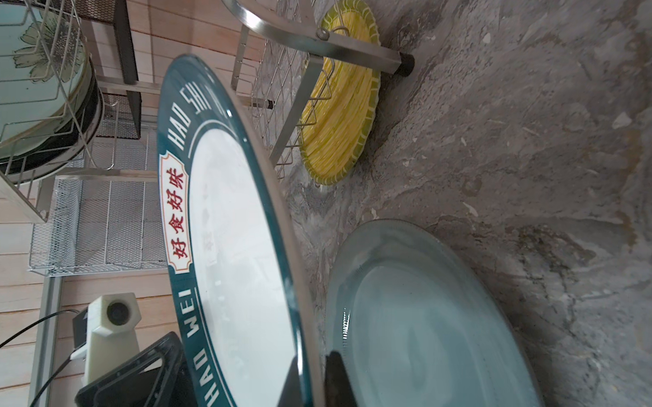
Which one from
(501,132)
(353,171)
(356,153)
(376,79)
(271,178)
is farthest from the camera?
(353,171)

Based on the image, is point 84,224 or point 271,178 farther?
point 84,224

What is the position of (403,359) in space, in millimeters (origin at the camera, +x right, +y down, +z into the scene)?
(61, 117, 240)

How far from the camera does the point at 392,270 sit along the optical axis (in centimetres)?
24.7

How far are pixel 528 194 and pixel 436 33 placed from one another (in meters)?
0.13

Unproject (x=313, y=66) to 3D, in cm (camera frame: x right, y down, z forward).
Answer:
(-1.0, -9.3, 21.4)

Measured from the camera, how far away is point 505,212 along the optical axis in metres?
0.17

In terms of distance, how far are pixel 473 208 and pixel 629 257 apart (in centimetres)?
7.3

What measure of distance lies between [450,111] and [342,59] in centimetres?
8.5

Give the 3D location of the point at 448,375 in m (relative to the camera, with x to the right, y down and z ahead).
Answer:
(0.080, 0.107, 0.201)

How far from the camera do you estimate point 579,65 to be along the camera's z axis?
5.70 inches

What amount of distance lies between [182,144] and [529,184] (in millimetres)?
192

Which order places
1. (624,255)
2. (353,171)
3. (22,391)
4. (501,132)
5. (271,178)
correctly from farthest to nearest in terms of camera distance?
(22,391), (353,171), (501,132), (624,255), (271,178)

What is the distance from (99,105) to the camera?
14.50 inches

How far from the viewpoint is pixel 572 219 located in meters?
0.15

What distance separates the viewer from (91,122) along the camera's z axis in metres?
0.35

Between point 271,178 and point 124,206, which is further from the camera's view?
point 124,206

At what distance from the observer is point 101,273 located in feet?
2.29

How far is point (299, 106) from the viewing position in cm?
24.3

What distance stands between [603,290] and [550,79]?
0.10 metres

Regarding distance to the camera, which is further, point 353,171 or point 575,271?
point 353,171

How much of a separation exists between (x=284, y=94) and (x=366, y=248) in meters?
0.36

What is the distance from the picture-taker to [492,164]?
7.20 inches
